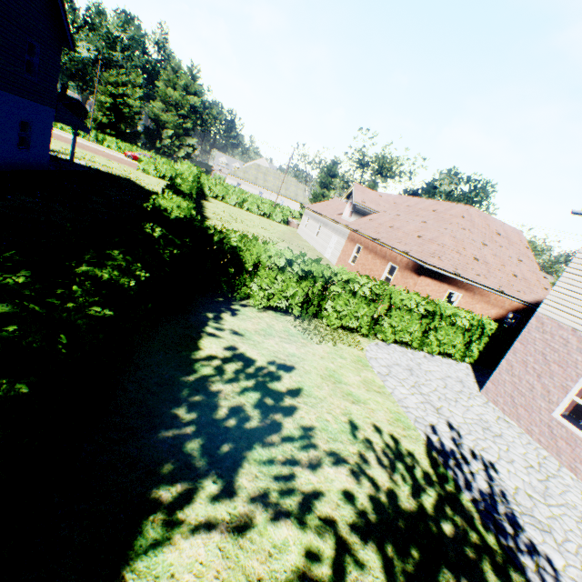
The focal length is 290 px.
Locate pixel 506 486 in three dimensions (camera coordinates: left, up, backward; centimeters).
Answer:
(-475, -433, -643)

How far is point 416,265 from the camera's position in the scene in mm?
15891

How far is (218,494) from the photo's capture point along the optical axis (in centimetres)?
399

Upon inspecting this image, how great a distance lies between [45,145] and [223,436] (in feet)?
68.8

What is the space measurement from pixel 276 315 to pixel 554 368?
892 cm

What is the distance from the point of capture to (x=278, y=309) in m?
10.6

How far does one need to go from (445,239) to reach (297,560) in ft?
55.5

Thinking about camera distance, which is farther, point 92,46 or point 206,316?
point 92,46

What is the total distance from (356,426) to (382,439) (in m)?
0.62

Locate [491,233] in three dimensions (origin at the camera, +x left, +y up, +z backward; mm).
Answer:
(-13512, 3891, -19609)

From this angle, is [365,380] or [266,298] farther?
[266,298]

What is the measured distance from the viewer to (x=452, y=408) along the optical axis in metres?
8.90

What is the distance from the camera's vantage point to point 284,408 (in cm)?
607

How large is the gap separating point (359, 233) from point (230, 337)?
17165 millimetres

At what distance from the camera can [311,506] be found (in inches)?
171

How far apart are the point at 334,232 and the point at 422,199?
792 cm

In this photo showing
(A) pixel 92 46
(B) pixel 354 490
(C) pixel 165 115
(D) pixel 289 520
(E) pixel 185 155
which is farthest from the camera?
(E) pixel 185 155

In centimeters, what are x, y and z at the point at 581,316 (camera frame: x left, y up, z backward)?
(-874, -75, -875)

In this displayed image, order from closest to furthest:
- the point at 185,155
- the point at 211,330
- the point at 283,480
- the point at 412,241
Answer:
the point at 283,480
the point at 211,330
the point at 412,241
the point at 185,155

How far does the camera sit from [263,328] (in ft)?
29.8

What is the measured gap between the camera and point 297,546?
3.76 metres

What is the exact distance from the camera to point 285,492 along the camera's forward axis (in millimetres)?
4383

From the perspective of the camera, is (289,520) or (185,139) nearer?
(289,520)
